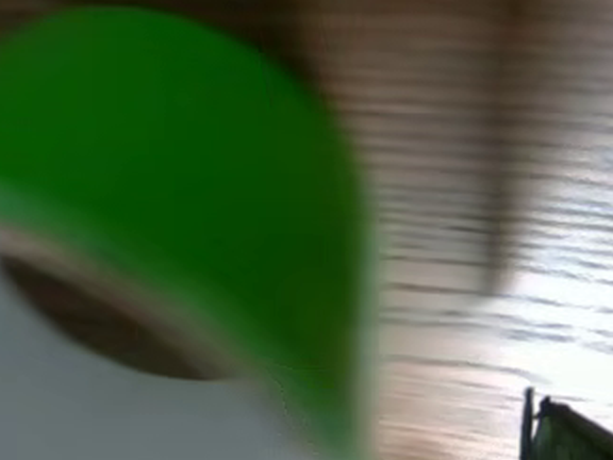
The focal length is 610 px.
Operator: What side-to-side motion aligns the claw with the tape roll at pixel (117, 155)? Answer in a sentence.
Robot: The left-right offset of the tape roll at pixel (117, 155) with respect to the end effector is 1.4 centimeters left.
